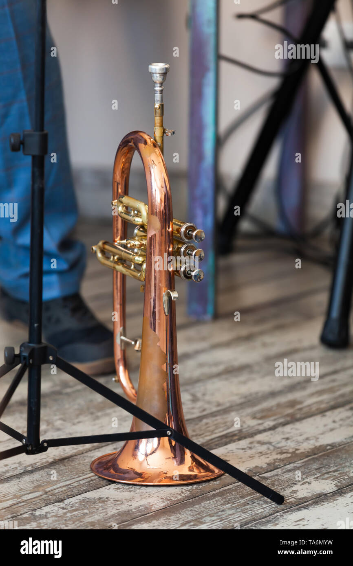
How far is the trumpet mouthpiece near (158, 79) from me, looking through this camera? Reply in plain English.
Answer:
The distance between the lens and the trumpet mouthpiece near (158, 79) is 1.47m.
